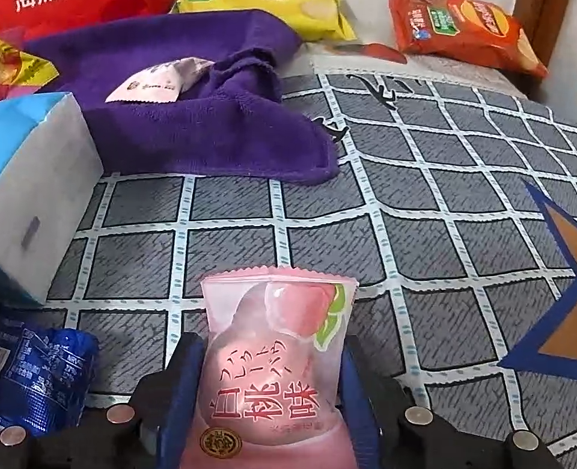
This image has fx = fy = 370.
Find the real distance, not the image one, between the spot at column 17, row 330 and the spot at column 146, row 154. (in meters) Round it. Digits only.
0.11
What's the camera's distance to the spot at column 529, row 154 in meters? Round it. Digits only.
0.22
camera to the spot at column 231, row 456 distance pls
(in meters) Round it. Digits only.
0.09
